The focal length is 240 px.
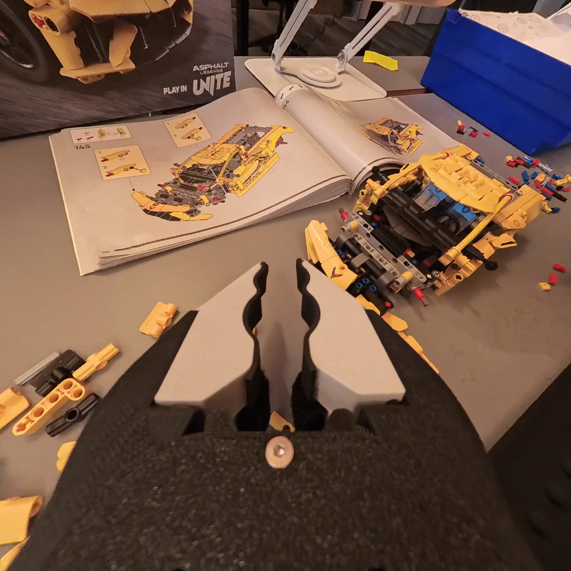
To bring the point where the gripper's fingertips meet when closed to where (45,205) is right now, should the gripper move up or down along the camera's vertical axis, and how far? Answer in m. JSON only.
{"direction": "up", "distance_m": 0.054}

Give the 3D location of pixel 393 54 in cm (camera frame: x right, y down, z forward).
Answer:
(121.5, -259.5, 269.2)

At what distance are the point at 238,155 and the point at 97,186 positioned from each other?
0.139 meters

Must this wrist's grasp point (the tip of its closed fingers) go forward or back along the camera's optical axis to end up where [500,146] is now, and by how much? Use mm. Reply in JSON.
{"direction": "forward", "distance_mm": 249}

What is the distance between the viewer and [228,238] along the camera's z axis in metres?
0.217

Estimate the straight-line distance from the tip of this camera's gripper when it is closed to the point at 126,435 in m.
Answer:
0.115

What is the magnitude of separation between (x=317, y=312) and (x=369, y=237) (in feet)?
0.470

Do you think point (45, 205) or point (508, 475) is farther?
point (45, 205)

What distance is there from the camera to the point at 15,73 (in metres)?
0.211

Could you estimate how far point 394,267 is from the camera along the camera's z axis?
0.204 m

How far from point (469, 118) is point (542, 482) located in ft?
1.828

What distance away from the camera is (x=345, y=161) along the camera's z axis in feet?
0.888

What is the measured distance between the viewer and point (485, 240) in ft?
0.674

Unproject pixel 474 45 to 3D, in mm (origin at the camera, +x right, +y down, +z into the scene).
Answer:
(316, -402, 401)

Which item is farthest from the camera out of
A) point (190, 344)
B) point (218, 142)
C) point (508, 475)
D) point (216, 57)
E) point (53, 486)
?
point (216, 57)

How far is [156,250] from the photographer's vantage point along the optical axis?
194mm

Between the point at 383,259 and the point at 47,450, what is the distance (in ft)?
0.821

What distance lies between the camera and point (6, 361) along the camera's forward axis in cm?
14.4

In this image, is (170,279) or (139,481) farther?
(170,279)

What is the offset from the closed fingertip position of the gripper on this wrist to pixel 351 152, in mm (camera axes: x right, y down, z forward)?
(75, -135, 116)

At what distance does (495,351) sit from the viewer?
0.199 meters

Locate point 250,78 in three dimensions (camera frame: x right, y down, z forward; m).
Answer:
(-0.057, -0.337, 0.391)

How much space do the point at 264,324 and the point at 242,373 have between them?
111 mm

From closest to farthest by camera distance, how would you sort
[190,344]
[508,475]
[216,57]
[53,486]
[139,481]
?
[139,481]
[190,344]
[53,486]
[508,475]
[216,57]

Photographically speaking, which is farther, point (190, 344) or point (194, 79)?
point (194, 79)

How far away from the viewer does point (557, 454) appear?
0.147 m

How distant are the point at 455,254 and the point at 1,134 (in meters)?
0.424
